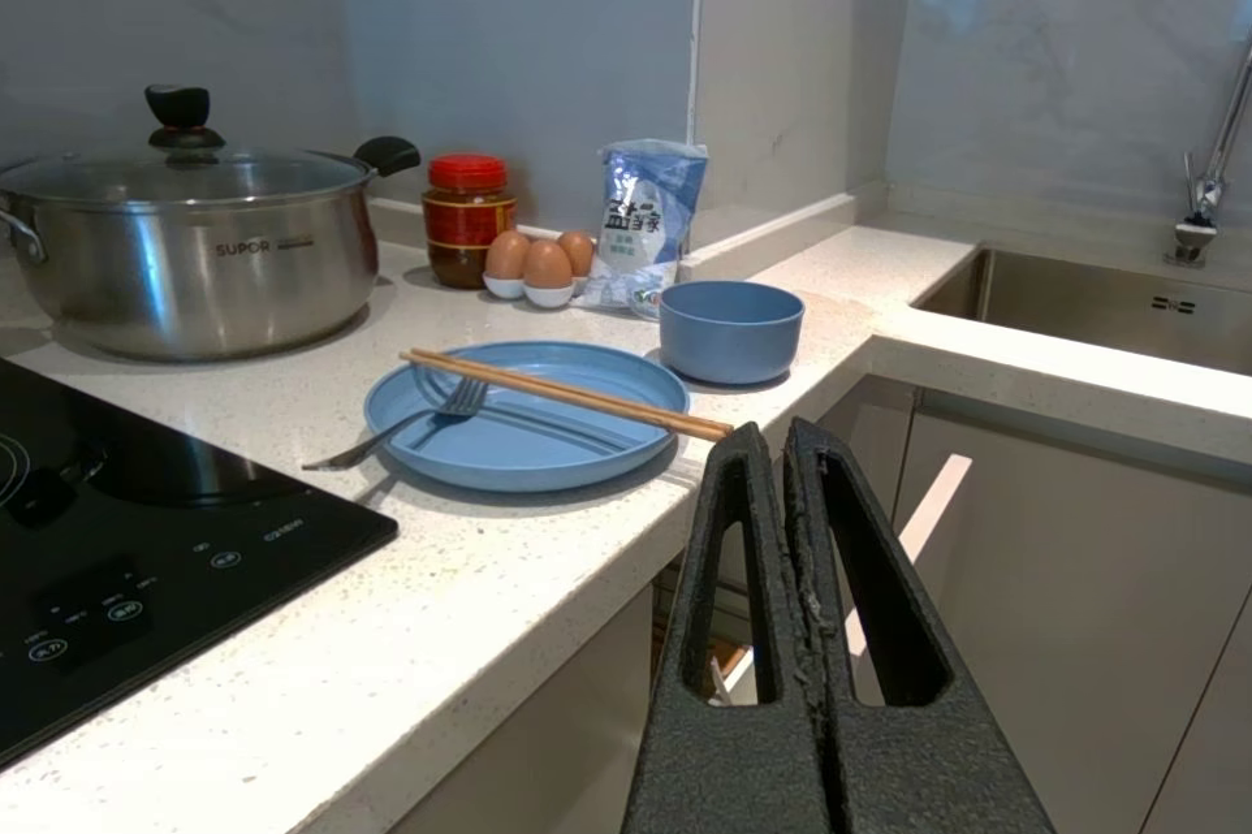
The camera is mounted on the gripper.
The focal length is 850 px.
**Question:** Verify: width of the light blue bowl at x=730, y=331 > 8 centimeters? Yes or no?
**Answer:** yes

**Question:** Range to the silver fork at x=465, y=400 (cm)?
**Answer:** 57.4

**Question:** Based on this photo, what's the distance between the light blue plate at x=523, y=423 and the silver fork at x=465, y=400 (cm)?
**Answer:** 4.8

